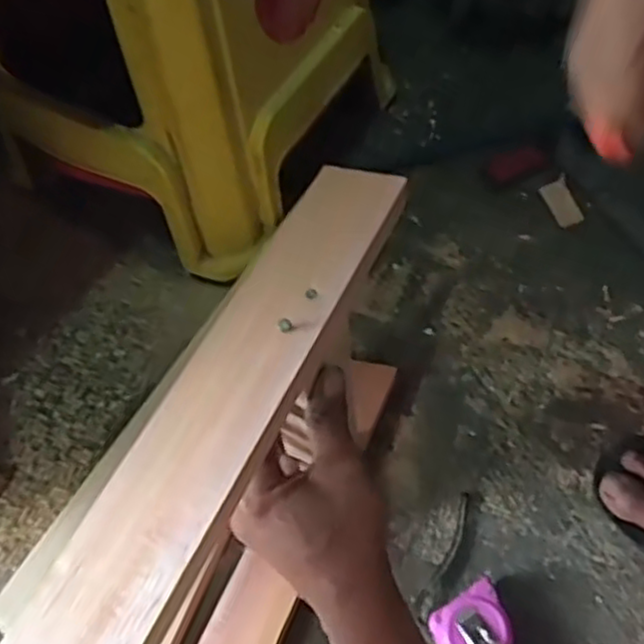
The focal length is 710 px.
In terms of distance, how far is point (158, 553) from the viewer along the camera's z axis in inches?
13.59

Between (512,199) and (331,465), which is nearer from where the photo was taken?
(331,465)

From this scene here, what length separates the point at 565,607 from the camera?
0.598m

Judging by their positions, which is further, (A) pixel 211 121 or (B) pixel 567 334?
(B) pixel 567 334

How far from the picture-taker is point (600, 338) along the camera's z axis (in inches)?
27.93

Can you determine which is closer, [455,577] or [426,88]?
[455,577]

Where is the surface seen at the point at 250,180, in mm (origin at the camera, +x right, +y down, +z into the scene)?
(-67, -140, 681)

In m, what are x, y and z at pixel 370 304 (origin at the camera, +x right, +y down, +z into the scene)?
(0.053, -0.023, 0.740)

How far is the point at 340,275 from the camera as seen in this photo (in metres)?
0.415

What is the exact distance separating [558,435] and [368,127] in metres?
0.417

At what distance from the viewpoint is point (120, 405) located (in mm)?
703

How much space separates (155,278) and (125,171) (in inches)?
5.55

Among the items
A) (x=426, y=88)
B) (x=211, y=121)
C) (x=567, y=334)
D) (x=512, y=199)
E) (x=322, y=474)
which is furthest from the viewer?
(x=426, y=88)

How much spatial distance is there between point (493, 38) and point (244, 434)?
751 mm

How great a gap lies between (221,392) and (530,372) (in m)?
0.408

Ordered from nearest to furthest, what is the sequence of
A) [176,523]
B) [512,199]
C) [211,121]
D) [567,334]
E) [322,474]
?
[176,523] < [322,474] < [211,121] < [567,334] < [512,199]

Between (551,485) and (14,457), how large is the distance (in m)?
0.481

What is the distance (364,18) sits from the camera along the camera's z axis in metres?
0.736

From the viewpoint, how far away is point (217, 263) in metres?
0.738

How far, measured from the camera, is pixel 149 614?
33.4cm

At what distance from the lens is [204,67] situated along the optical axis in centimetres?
57.2

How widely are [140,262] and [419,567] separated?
0.418m

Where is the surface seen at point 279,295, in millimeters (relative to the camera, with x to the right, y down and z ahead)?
(-22, -18, 405)
